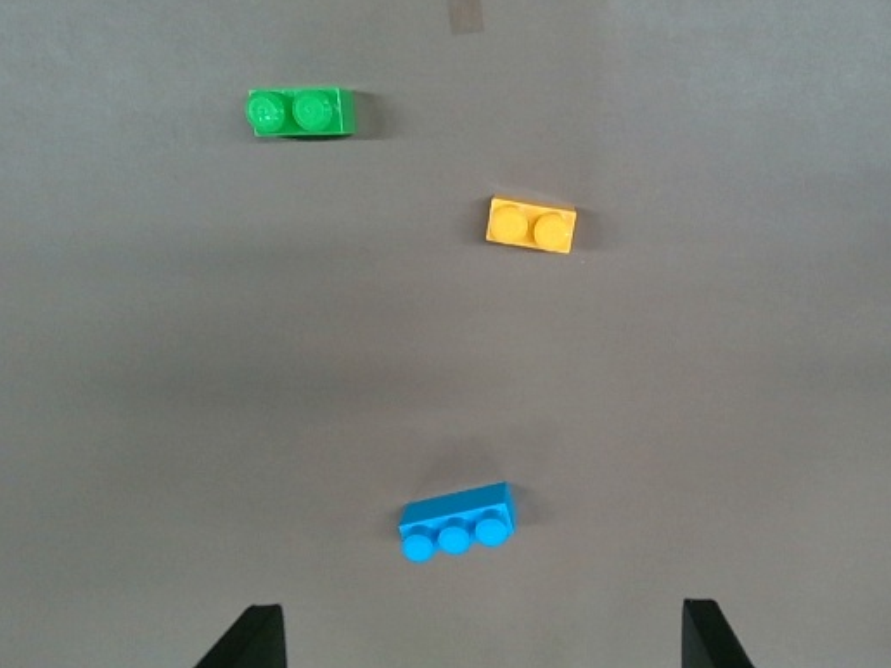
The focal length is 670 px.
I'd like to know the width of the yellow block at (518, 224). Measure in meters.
I'd estimate 0.030 m.

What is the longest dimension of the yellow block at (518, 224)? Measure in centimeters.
Roughly 6.0 cm at its longest.

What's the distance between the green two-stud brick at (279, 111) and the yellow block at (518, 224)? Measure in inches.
Just about 7.0 in.

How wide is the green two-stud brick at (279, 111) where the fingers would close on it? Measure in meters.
That'd be about 0.031 m.

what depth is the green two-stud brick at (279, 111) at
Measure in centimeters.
Estimated at 44.7 cm.

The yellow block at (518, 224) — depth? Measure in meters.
Looks like 0.479 m.

